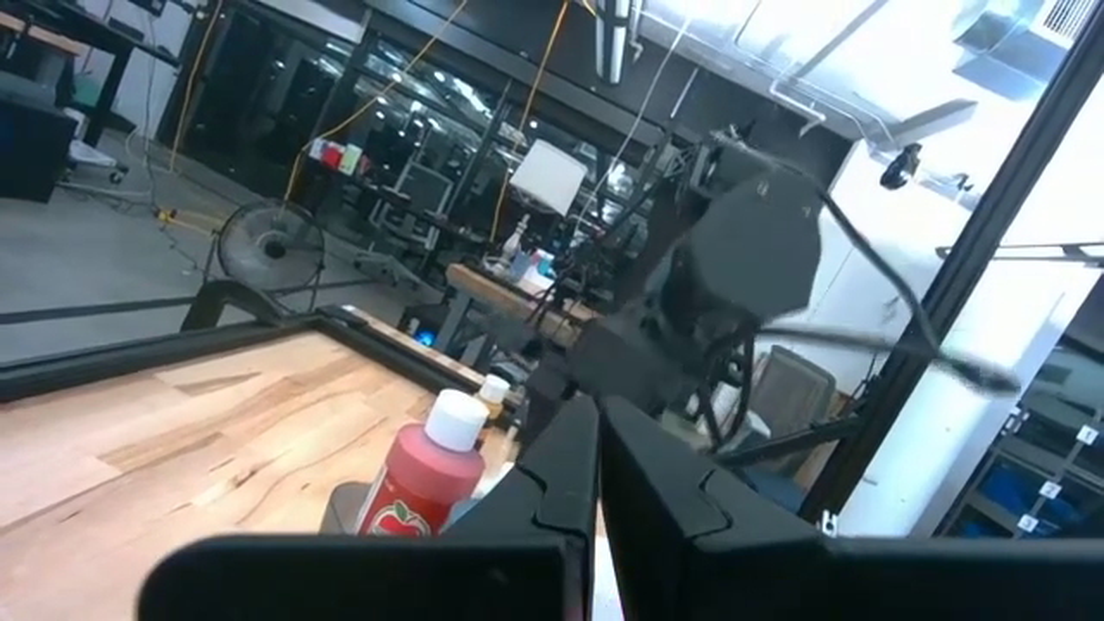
> Can you estimate how wide the white cap at pixel <457, 413> actually is? Reply in plain English.
That'd be about 27 millimeters.
> Could you estimate how far the red bottle at pixel <426, 480> is from the camera? Reply in plain English.
Estimated at 262 millimeters.
